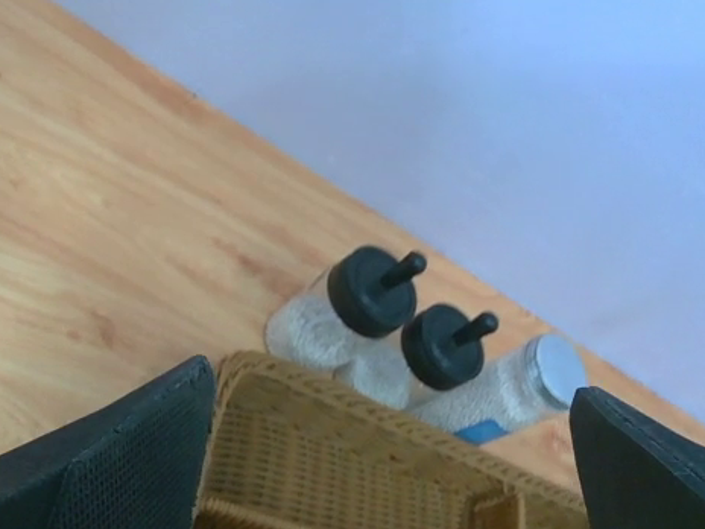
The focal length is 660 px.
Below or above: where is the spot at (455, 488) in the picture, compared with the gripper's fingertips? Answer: In the picture, the spot at (455, 488) is below the gripper's fingertips.
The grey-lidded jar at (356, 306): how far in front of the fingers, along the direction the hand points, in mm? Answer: Around 198mm forward.
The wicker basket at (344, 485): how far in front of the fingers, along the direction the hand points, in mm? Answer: Around 132mm forward.
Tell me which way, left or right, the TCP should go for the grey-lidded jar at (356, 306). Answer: Left, that's it.
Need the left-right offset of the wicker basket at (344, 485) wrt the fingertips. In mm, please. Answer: About 45mm left, I think.
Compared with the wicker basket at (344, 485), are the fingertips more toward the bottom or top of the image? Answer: The fingertips are nearer the top of the image than the wicker basket at (344, 485).
